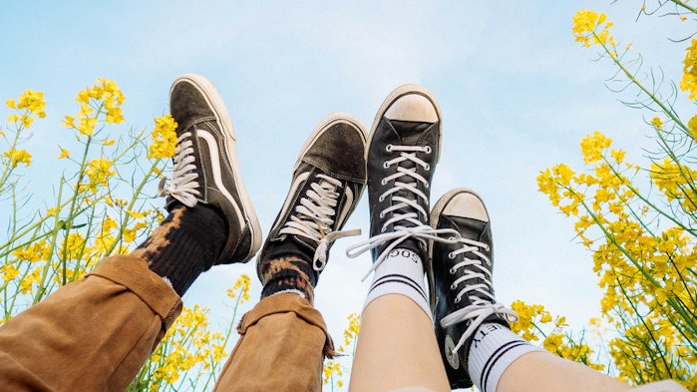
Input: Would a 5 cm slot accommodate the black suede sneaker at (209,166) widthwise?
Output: No
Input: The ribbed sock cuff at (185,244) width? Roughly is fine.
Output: About 9 cm
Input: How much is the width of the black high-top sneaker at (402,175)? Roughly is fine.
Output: About 9 cm
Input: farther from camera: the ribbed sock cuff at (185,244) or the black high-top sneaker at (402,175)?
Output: The black high-top sneaker
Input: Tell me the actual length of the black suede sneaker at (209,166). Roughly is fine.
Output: About 24 cm
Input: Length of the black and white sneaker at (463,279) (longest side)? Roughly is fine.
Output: About 24 cm
